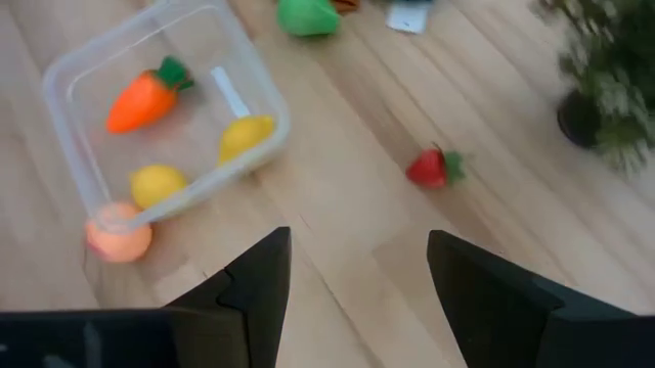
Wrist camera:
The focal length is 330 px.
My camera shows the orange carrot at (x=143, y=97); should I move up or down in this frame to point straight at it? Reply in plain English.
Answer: To face the orange carrot at (x=143, y=97) head-on, the arm should shift in its camera frame up.
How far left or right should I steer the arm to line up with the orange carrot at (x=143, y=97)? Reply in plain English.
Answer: Centering the tool tip on the orange carrot at (x=143, y=97) calls for a sideways translation of 17.5 cm left.
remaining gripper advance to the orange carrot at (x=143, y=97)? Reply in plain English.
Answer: The axial distance from the jaws to the orange carrot at (x=143, y=97) is 21.1 cm.
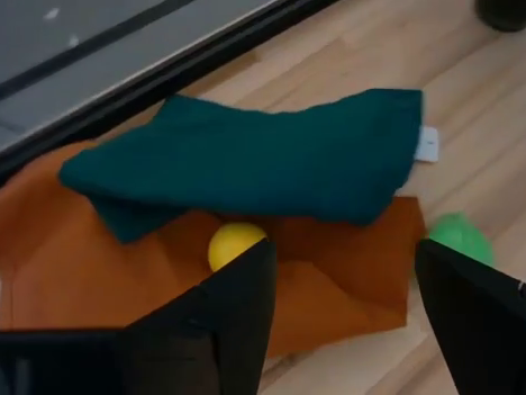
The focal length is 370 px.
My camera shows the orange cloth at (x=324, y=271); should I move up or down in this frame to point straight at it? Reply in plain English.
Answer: To face the orange cloth head-on, the arm should shift in its camera frame down.
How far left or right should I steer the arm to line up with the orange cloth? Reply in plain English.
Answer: Centering the tool tip on the orange cloth calls for a sideways translation of 0.4 cm left.
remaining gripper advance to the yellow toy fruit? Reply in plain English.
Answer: The axial distance from the jaws to the yellow toy fruit is 12.2 cm.
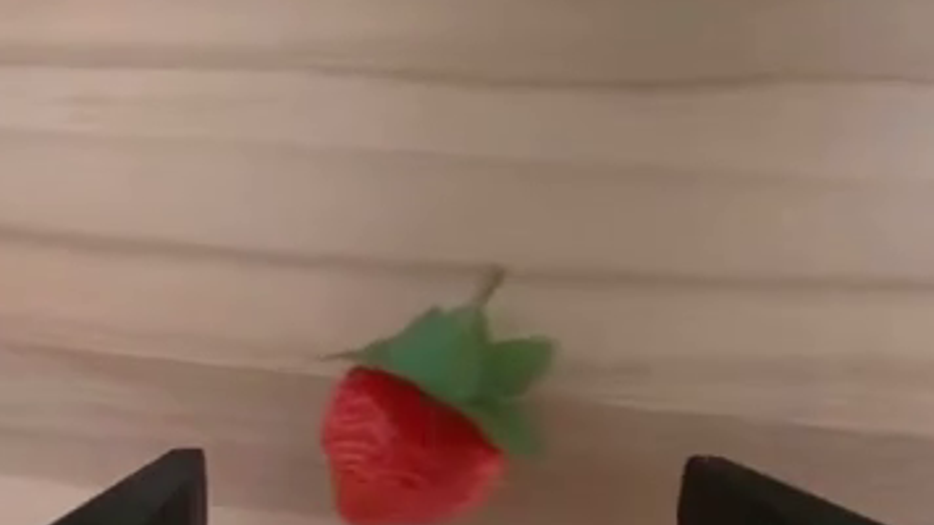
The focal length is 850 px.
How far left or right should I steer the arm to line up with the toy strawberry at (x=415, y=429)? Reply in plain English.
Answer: Centering the tool tip on the toy strawberry at (x=415, y=429) calls for a sideways translation of 0.1 cm left.
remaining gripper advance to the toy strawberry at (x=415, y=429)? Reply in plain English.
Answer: The axial distance from the jaws to the toy strawberry at (x=415, y=429) is 3.1 cm.
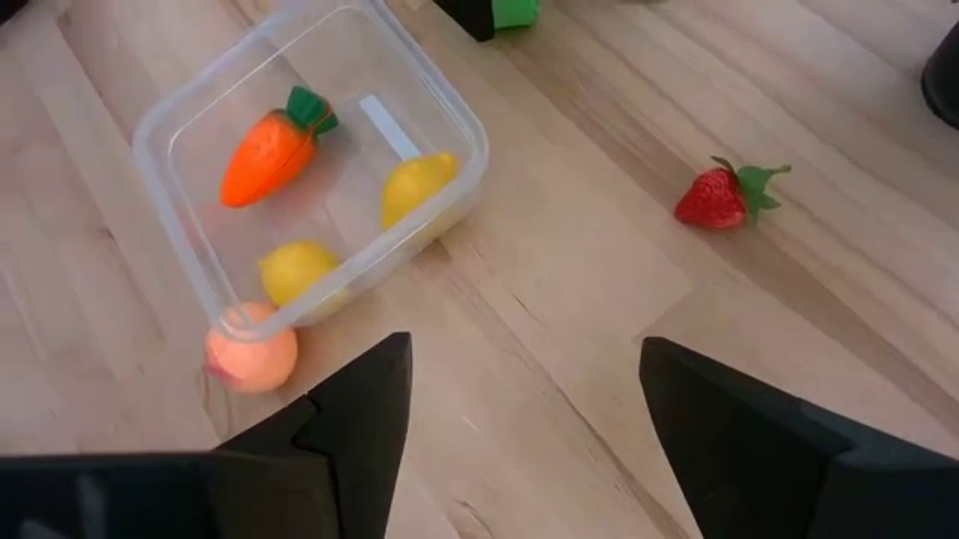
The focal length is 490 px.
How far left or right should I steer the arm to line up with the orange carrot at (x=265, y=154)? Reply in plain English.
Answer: Centering the tool tip on the orange carrot at (x=265, y=154) calls for a sideways translation of 14.2 cm left.
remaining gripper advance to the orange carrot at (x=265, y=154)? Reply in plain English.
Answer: The axial distance from the jaws to the orange carrot at (x=265, y=154) is 21.1 cm.
